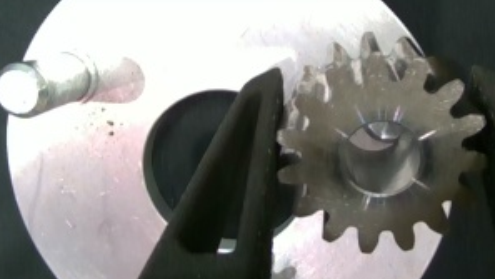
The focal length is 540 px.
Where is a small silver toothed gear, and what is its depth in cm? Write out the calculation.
Location: (374, 134)
Opposite edges: (325, 236), (426, 61)
Span in the image = √((426 - 325)² + (236 - 61)²) = 202 px
True span ≈ 3.9 cm
Depth = focal length × true span / span in the image = 540 × 3.9 / 202 = 10.4 cm
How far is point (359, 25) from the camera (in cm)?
14.9
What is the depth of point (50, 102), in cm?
14.2
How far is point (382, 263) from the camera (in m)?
0.168
